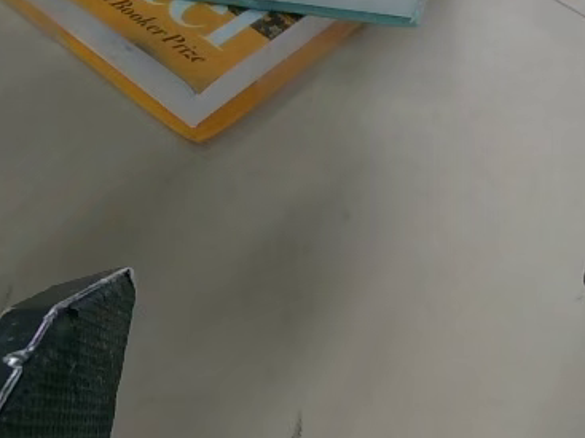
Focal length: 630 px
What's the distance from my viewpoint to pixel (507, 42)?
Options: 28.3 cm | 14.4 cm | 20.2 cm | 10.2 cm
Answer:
28.3 cm
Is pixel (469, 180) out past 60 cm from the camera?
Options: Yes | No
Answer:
No
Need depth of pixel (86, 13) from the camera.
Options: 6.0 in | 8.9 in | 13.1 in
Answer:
8.9 in
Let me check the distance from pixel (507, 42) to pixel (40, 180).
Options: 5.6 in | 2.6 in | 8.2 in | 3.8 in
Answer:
8.2 in
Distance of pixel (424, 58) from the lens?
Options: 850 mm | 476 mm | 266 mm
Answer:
266 mm
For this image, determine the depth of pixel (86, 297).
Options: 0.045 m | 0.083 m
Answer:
0.083 m
